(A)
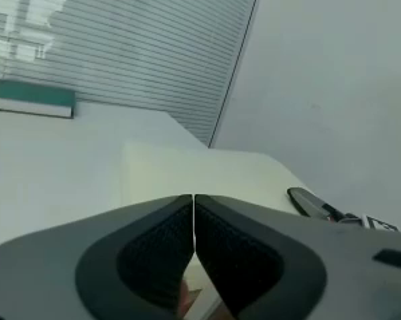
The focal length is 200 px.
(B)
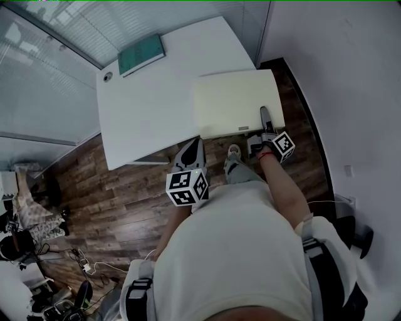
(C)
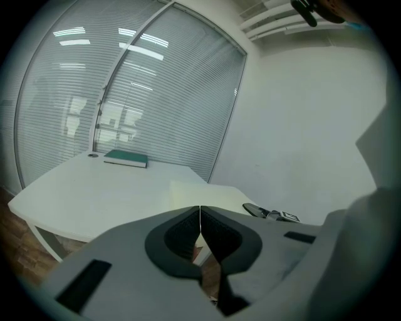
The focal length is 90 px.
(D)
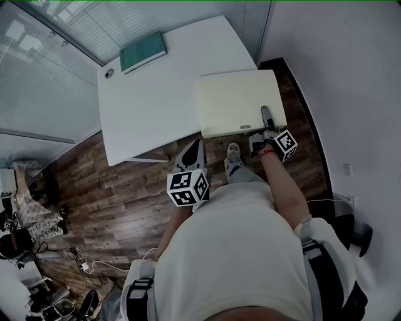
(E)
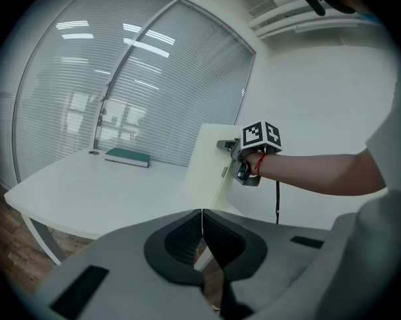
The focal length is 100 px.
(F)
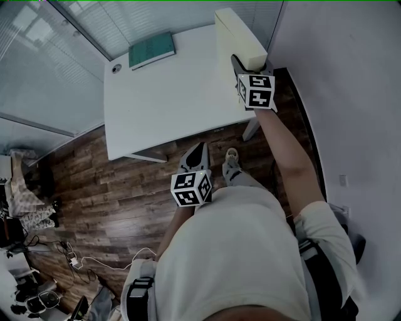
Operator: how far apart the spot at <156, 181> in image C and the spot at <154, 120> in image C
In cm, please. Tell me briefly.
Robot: Best guess: 46.9 cm.
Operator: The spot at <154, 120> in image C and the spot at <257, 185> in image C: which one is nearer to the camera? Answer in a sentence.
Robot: The nearer one is the spot at <154, 120> in image C.
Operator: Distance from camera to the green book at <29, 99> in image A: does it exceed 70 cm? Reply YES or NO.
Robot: NO
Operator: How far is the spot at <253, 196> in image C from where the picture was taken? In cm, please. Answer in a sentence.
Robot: The spot at <253, 196> in image C sits about 90.9 cm away.
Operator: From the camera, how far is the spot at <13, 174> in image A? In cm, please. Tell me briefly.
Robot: 27.6 cm or so.
